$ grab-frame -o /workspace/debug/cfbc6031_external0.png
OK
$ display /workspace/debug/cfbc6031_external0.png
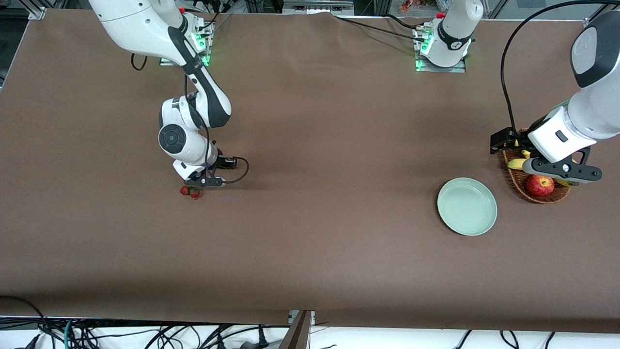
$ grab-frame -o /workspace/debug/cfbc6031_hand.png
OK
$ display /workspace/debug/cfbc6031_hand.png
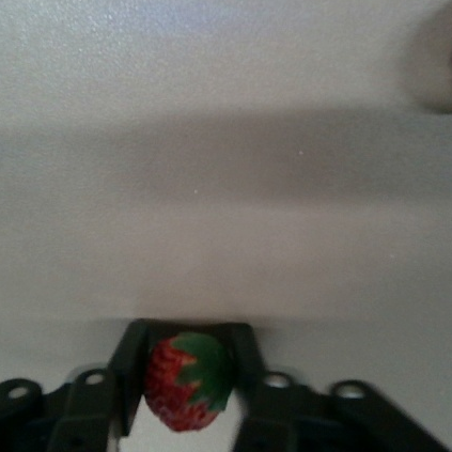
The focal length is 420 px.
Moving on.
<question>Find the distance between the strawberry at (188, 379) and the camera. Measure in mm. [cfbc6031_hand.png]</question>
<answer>133 mm</answer>
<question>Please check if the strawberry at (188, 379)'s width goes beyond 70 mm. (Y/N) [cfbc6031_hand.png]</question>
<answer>N</answer>
